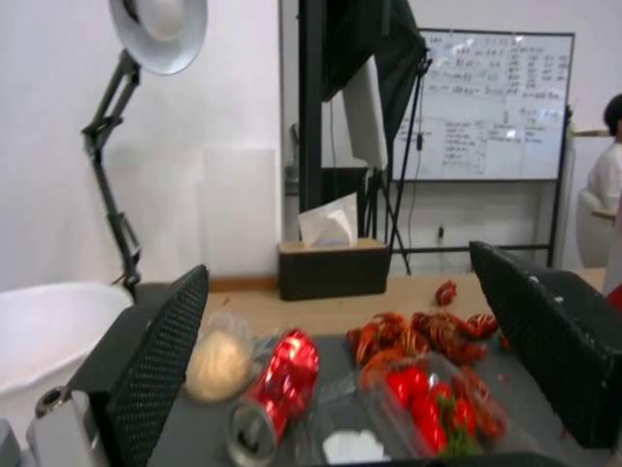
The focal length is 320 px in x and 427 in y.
The crushed red can at [279, 390] is at a depth of 31.7 centimeters.
Of the spot at [292, 286] and the beige bun at [218, 364], the camera is closer to the beige bun at [218, 364].
Looking through the camera, the spot at [273, 79] is about 69.3 centimeters away.
Behind the spot at [172, 194], at a greater camera distance, sits the spot at [602, 144], by 183.7 centimeters.
The distance from the camera to the spot at [297, 391] is 33.6 centimeters.
Of the spot at [482, 50] and the spot at [335, 55], the one farther from the camera is the spot at [482, 50].
The beige bun at [218, 364] lies at a distance from the crushed red can at [279, 390] of about 9.9 centimeters.
The spot at [602, 144] lies at a distance from the spot at [273, 79] of about 312.4 centimeters.
